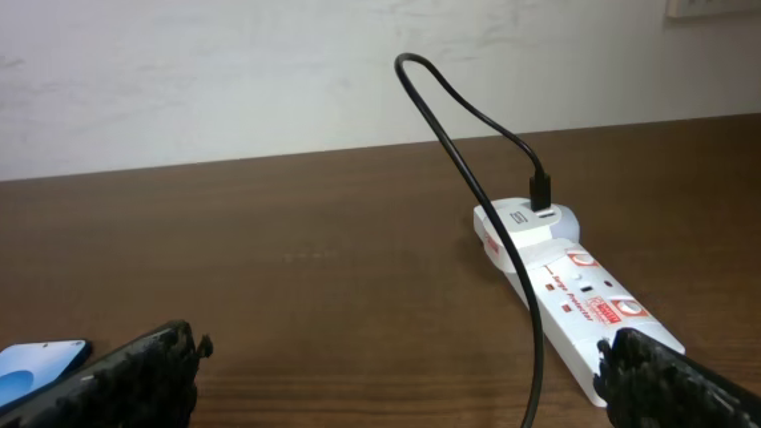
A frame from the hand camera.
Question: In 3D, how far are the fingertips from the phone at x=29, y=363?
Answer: 15 inches

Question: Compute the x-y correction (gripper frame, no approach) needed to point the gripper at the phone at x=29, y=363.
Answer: left by 11 inches, then down by 7 inches

